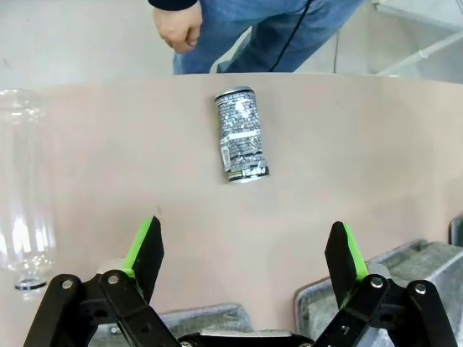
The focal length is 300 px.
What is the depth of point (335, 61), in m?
1.491
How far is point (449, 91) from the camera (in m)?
0.518
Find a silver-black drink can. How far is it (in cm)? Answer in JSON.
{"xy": [243, 157], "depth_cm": 35.2}
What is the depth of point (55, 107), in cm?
34.9
